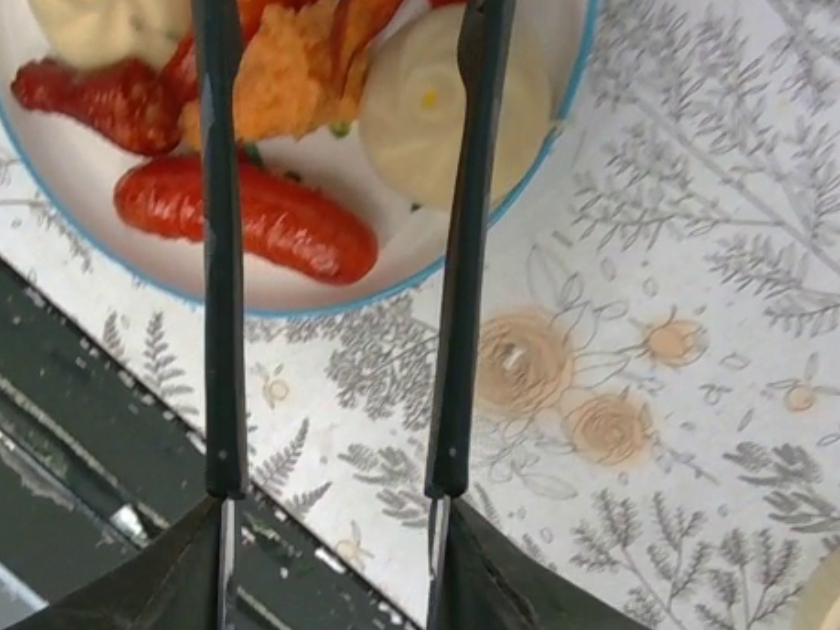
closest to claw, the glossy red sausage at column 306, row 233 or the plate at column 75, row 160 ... the glossy red sausage
